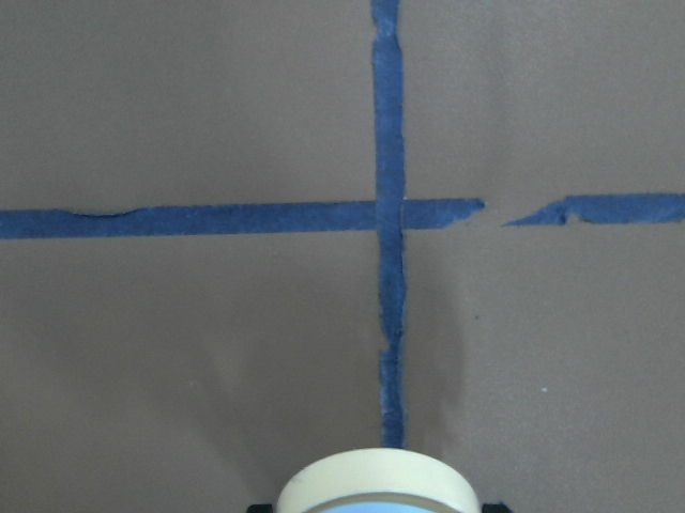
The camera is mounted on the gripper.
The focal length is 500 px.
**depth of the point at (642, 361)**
7.0 inches.

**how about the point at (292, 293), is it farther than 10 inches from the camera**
No.

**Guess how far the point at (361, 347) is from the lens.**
7.0 inches.

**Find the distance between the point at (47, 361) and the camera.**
7.0 inches.

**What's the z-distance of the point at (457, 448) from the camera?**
7.1 inches.

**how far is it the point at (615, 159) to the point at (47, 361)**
8.3 inches.

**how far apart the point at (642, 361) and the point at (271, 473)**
5.5 inches.

